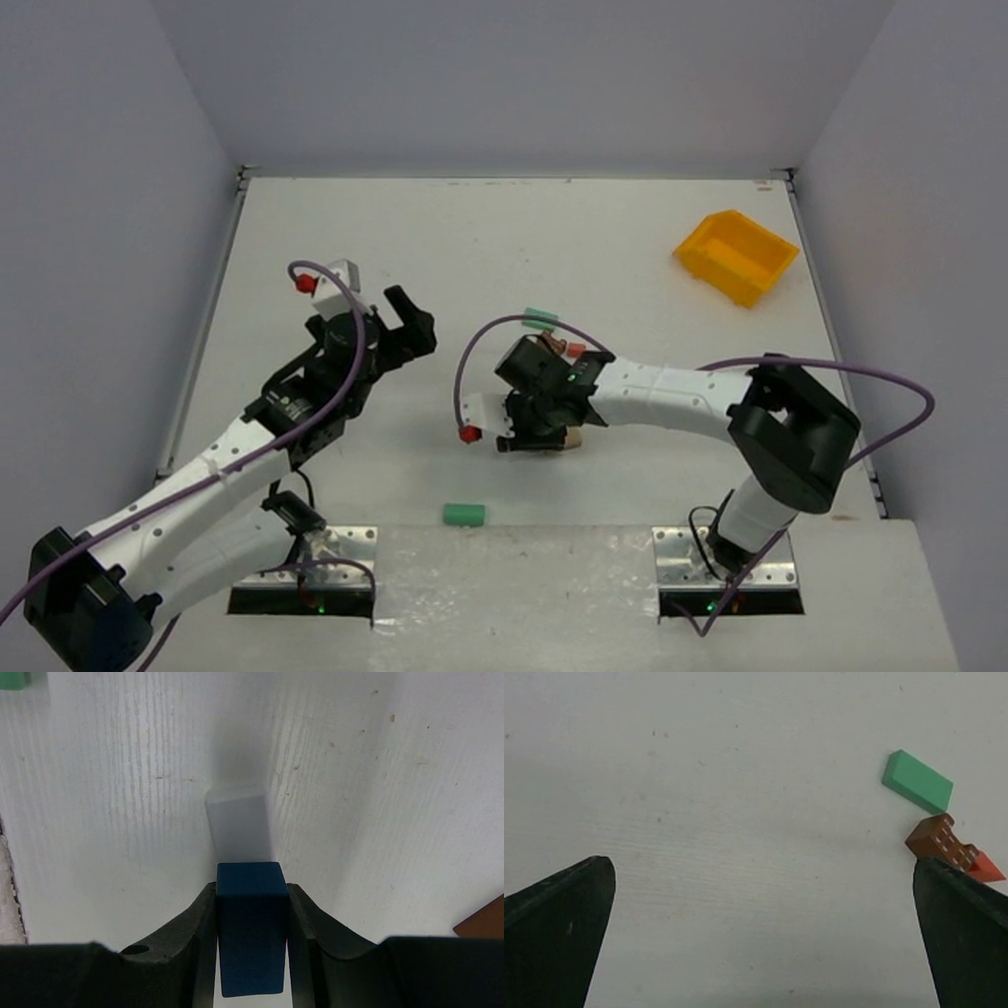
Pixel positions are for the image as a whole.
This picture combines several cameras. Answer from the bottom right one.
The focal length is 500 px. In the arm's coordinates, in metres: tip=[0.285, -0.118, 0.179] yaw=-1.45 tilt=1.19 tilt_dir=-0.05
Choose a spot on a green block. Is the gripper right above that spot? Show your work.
Green block: pixel (917, 780)
Spot straight below the gripper: (648, 933)
Error right in the image ≈ 0.205 m
Error up in the image ≈ 0.129 m
Image right, in the arm's axes = (cos(yaw), sin(yaw)) = (cos(-1.45), sin(-1.45)) = (0.121, -0.993)
Image up, in the arm's axes = (-sin(yaw), cos(yaw)) = (0.993, 0.121)
Move = error right × image right + error up × image up = 0.205 × (0.121, -0.993) + 0.129 × (0.993, 0.121) = (0.153, -0.188) m
Target = tip + move = (0.285, -0.118) + (0.153, -0.188) = (0.438, -0.306) m
Distance to move = √(0.153² + (-0.188)²) = 0.242 m
Lined up (within 0.02 m)? 0.242 ≥ 0.02, so no
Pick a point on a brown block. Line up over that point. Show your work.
Brown block: pixel (939, 839)
Spot straight below the gripper: (648, 933)
Error right in the image ≈ 0.212 m
Error up in the image ≈ 0.077 m
Image right, in the arm's axes = (cos(yaw), sin(yaw)) = (cos(-1.45), sin(-1.45)) = (0.121, -0.993)
Image up, in the arm's axes = (-sin(yaw), cos(yaw)) = (0.993, 0.121)
Move = error right × image right + error up × image up = 0.212 × (0.121, -0.993) + 0.077 × (0.993, 0.121) = (0.102, -0.201) m
Target = tip + move = (0.285, -0.118) + (0.102, -0.201) = (0.387, -0.319) m
Distance to move = √(0.102² + (-0.201)²) = 0.225 m
Lined up already (within 0.02 m)? 0.225 ≥ 0.02, so no
